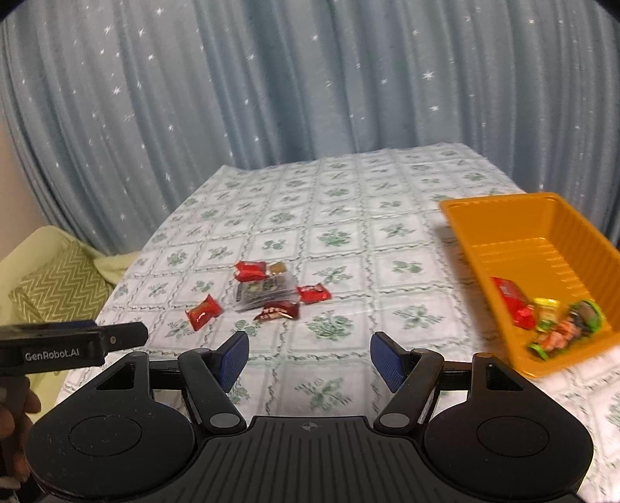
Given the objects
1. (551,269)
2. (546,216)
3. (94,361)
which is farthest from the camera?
(546,216)

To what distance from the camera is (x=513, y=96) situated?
0.644 meters

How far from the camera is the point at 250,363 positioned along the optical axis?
301 millimetres

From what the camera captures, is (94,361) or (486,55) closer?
(94,361)

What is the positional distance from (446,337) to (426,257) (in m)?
0.137

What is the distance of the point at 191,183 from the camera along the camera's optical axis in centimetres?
94.8

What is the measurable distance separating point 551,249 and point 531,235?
1.56 inches

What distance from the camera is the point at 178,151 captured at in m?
0.870

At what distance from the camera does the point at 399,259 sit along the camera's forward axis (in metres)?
0.383

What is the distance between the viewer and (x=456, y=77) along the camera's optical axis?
614 millimetres

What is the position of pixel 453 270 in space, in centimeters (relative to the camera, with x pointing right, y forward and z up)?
(18.6, 34.1, -0.3)

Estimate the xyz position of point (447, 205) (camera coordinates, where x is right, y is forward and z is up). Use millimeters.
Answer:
(185, 348, 83)

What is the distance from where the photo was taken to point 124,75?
2.220 feet

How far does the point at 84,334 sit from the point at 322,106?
0.793m

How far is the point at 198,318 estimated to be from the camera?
0.360 m

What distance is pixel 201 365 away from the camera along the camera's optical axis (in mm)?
83

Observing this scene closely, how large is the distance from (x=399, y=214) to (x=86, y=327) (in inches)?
17.95

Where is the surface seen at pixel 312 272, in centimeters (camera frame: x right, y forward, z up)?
(0.6, 40.4, -0.7)

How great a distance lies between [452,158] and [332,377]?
24.76 inches

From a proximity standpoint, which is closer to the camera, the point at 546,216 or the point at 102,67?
the point at 546,216

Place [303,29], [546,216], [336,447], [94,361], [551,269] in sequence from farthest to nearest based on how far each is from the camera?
[303,29] > [546,216] > [551,269] > [94,361] > [336,447]

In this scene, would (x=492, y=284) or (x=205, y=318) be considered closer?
(x=492, y=284)

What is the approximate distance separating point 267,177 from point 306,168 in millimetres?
109
